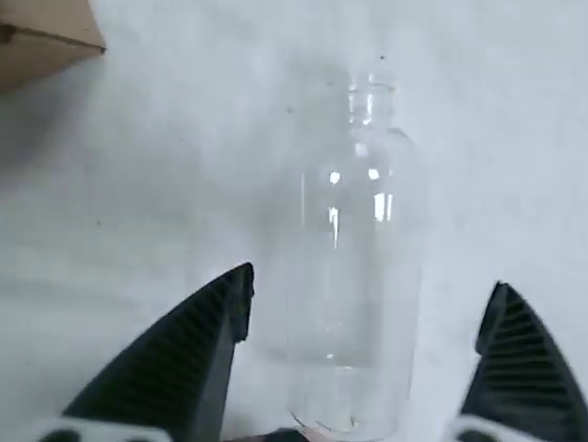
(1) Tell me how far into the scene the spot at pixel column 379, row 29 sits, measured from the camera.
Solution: I'd say 15.8 centimeters.
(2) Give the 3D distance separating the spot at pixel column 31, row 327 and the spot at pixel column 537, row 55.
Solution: approx 20.6 centimeters
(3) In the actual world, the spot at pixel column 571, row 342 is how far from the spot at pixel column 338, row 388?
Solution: Straight line: 9.1 centimeters.
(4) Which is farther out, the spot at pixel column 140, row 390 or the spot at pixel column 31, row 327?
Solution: My answer is the spot at pixel column 31, row 327.
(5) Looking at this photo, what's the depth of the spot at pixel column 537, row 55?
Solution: Around 15.8 centimeters.
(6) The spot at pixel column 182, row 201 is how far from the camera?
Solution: Its depth is about 16.9 centimeters.
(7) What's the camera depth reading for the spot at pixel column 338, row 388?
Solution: 18.4 centimeters, roughly.
